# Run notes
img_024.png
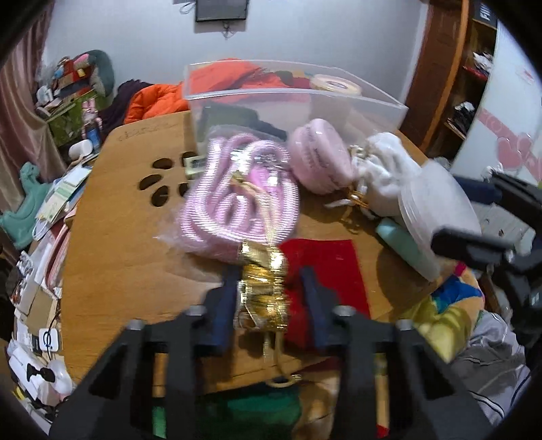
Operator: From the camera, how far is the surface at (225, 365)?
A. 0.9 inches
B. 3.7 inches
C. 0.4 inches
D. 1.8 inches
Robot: B. 3.7 inches
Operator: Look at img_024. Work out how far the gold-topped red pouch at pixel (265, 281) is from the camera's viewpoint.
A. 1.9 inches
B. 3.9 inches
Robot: B. 3.9 inches
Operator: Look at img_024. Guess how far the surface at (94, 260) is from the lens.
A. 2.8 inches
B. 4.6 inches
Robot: B. 4.6 inches
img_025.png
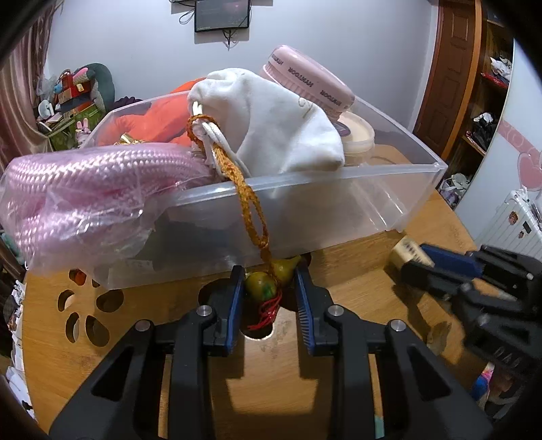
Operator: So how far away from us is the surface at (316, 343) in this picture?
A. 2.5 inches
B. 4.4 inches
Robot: A. 2.5 inches
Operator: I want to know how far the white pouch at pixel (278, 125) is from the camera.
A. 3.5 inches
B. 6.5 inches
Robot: A. 3.5 inches
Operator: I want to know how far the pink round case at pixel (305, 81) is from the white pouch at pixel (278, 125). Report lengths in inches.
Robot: 1.3 inches
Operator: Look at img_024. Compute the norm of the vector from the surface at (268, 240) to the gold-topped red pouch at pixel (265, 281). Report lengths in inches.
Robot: 1.1 inches
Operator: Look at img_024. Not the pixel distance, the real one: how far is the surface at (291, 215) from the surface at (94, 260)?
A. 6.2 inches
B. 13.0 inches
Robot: A. 6.2 inches
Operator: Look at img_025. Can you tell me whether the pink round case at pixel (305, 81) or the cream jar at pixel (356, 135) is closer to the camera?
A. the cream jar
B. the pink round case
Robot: B. the pink round case
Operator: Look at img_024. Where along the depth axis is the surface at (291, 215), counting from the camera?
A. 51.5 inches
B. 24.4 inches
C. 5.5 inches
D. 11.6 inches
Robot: C. 5.5 inches
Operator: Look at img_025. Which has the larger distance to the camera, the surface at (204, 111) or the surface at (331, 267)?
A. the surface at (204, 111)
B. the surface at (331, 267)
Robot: B. the surface at (331, 267)
